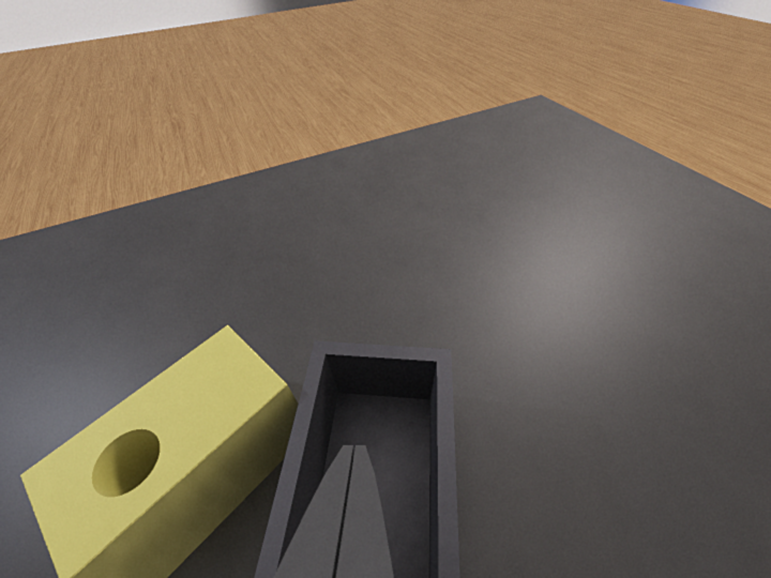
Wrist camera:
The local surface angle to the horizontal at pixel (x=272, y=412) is 90 degrees.
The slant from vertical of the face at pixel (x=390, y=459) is 90 degrees.
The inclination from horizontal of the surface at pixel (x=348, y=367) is 90 degrees.
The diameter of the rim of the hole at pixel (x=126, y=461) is 0.028 meters.
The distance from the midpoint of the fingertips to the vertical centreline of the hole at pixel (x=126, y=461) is 0.106 meters.
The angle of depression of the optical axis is 50 degrees.
